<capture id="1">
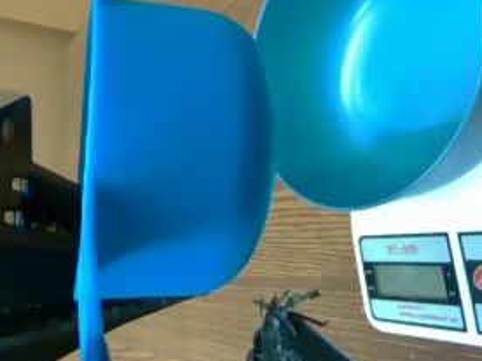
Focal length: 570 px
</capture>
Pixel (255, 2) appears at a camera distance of 56.3 cm.
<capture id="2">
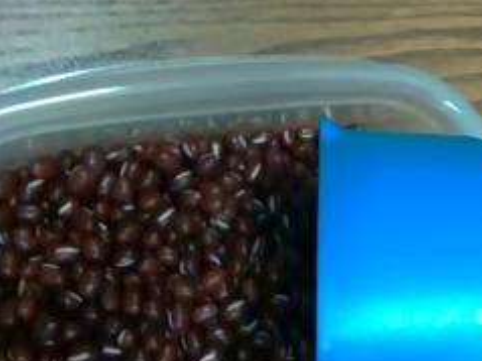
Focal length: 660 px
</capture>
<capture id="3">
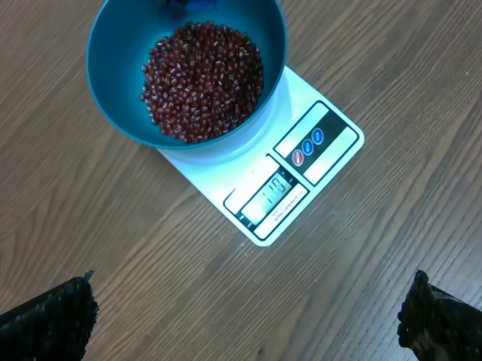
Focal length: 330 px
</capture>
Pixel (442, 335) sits 7.7 cm from the camera.
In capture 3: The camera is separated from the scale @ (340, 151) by 31.6 cm.
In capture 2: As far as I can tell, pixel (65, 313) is 16.6 cm from the camera.
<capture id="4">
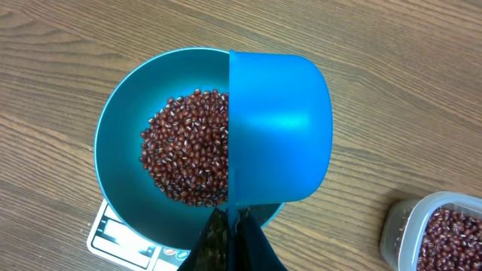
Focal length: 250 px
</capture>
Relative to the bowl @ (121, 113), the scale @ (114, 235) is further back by 5.0 cm.
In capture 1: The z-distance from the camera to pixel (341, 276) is 45.7 cm.
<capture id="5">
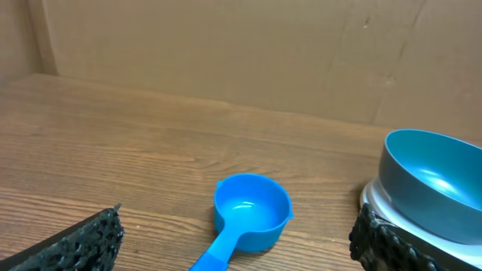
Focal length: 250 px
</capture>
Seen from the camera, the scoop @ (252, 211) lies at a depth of 31.0 cm.
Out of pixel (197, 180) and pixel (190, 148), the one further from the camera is pixel (190, 148).
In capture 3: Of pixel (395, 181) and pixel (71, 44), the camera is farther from pixel (71, 44).
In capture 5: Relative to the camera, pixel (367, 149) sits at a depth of 49.7 cm.
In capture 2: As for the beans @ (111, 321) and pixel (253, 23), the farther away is pixel (253, 23).
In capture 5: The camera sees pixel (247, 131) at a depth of 50.1 cm.
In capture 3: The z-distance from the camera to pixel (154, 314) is 33.7 cm.
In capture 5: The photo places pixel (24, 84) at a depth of 55.6 cm.
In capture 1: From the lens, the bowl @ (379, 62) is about 38.2 cm away.
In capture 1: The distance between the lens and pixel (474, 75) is 33.2 cm.
